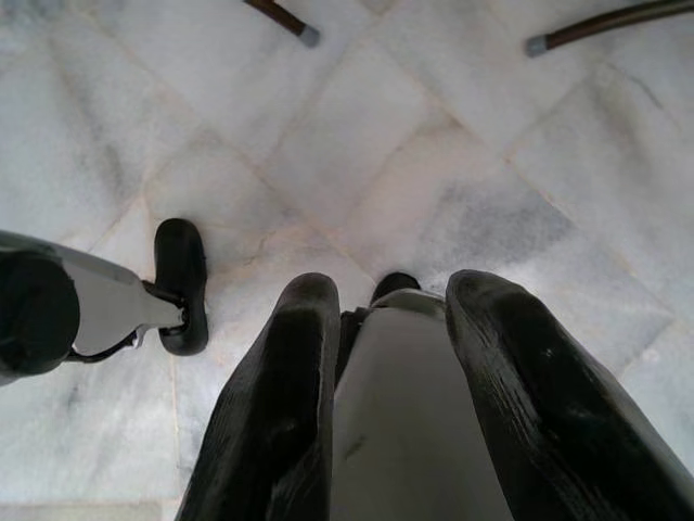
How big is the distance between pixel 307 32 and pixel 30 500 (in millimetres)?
808

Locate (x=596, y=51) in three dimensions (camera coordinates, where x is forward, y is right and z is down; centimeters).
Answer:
(62.0, 35.5, -29.2)

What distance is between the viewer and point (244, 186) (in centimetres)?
64.7

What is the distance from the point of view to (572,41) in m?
0.59

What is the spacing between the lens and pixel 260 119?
0.65 meters

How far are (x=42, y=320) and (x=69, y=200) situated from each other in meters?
0.44

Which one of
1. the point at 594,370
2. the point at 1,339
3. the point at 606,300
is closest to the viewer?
the point at 594,370

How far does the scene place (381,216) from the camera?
628 millimetres

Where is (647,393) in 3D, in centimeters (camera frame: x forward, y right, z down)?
(58.9, 40.6, 18.3)

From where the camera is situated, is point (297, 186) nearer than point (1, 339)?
No

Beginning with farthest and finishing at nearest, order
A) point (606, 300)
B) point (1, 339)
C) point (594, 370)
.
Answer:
point (606, 300) > point (1, 339) > point (594, 370)

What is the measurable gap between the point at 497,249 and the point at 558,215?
0.321ft

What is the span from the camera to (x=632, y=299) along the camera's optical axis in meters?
0.60

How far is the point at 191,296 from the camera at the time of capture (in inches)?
24.26

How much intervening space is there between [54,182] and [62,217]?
0.06 m

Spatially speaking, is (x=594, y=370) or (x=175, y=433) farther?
(x=175, y=433)

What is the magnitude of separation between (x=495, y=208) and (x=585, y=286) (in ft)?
0.53

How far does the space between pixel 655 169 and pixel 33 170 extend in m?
0.92

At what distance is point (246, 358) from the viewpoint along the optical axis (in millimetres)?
69

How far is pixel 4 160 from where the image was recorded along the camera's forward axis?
26.81 inches

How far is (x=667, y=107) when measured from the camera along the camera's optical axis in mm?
609

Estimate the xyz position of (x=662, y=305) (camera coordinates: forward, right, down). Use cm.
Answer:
(59.4, 42.8, 6.6)

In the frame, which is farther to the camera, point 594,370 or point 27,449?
point 27,449
